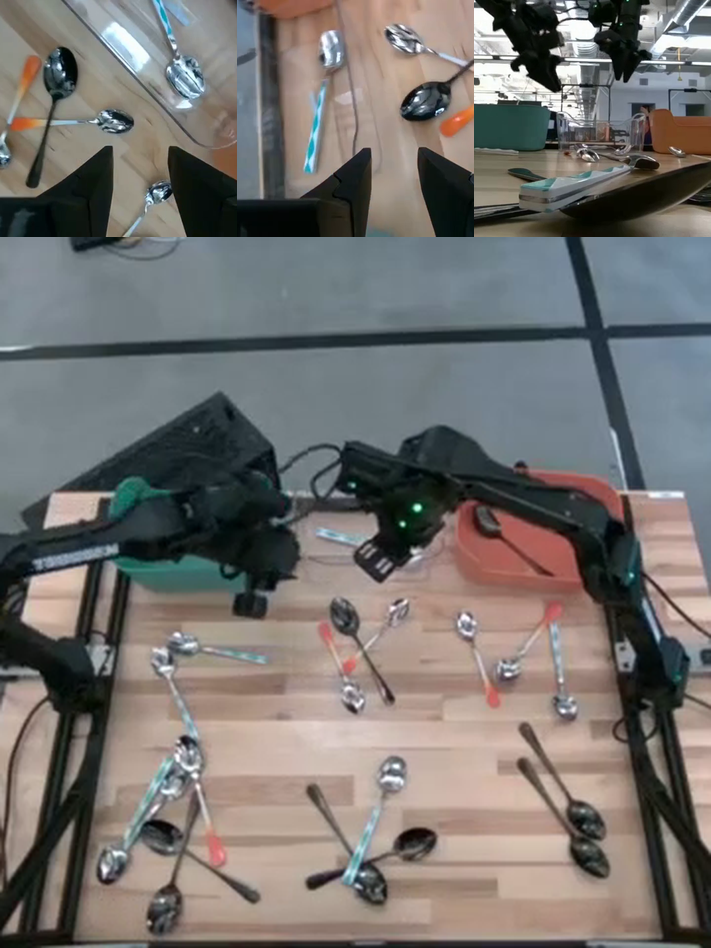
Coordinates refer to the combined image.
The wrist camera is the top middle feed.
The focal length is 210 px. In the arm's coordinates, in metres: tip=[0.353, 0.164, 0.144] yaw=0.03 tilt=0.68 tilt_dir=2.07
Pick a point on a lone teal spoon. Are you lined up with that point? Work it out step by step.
Lone teal spoon: at (322, 92)
Where the gripper would land, going straight down: (429, 167)
Gap right in the image ≈ -0.143 m
Gap up in the image ≈ 0.107 m
Image right, in the arm's axes = (cos(yaw), sin(yaw)) = (cos(0.03), sin(0.03)) = (1.000, 0.030)
Image up, in the arm's axes = (-sin(yaw), cos(yaw)) = (-0.030, 1.000)
Move = gap right · image right + gap up · image up = -0.143 · (1.000, 0.030) + 0.107 · (-0.030, 1.000) = (-0.146, 0.103) m
Target = tip + move = (0.353, 0.164) + (-0.146, 0.103) = (0.207, 0.267) m
Length of the move = √((-0.146)² + 0.103²) = 0.179 m
Lined up (within 0.02 m)? 0.179 ≥ 0.02, so no
